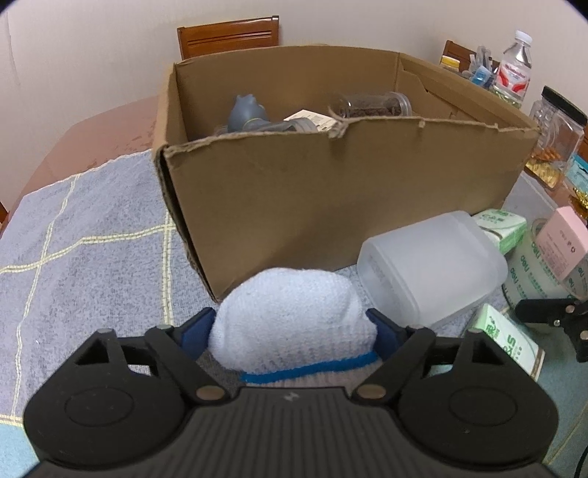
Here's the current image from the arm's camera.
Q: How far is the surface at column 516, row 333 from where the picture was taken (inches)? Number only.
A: 4.9
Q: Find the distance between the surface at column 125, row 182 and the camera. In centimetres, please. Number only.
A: 24.9
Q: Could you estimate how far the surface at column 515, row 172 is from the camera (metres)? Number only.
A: 0.175
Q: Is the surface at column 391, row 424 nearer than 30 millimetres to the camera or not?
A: nope
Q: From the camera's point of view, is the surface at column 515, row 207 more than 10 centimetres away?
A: yep
